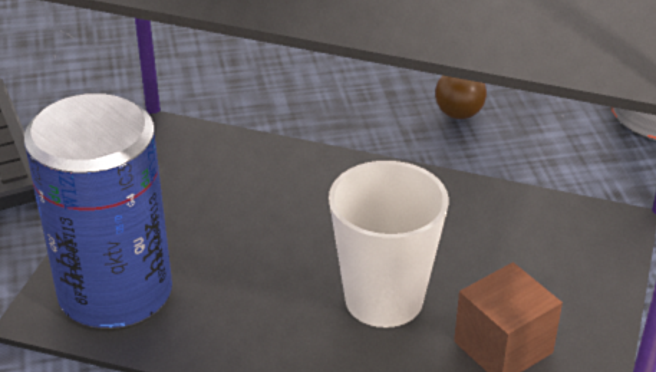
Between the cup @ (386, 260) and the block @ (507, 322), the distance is 73 mm.
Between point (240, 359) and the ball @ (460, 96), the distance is 266 mm.
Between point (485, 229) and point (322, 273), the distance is 112 mm.
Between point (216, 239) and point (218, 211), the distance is 26 mm.
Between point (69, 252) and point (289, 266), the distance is 140 mm.
